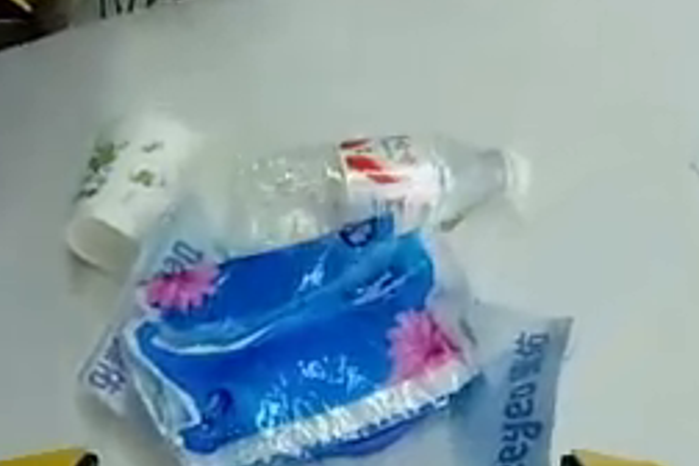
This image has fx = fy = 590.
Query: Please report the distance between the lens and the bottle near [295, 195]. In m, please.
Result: About 0.312 meters
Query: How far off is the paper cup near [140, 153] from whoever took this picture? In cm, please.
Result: About 32.7 centimeters
